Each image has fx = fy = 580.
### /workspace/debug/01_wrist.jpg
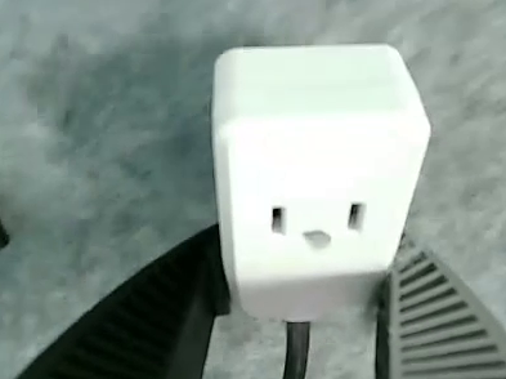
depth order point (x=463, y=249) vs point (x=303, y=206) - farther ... Point (x=463, y=249).
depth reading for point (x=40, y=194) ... 12cm.
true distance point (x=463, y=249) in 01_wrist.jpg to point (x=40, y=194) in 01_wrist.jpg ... 11cm.
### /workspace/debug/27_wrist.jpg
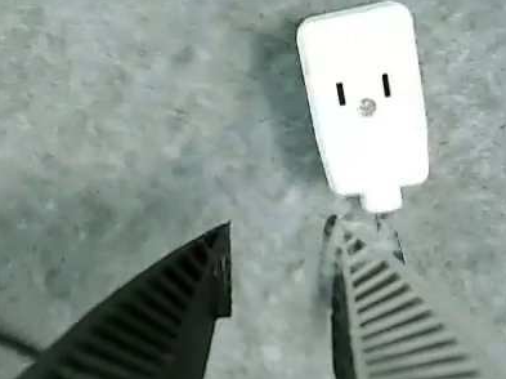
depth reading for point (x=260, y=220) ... 19cm.
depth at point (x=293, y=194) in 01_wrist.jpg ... 10cm.
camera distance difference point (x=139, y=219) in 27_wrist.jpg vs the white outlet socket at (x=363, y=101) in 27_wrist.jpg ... 4cm.
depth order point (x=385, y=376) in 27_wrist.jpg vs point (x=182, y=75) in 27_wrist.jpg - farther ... Point (x=182, y=75) in 27_wrist.jpg.
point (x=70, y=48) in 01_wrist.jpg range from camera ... 10cm.
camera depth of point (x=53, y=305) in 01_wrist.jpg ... 13cm.
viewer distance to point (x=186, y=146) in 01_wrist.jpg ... 12cm.
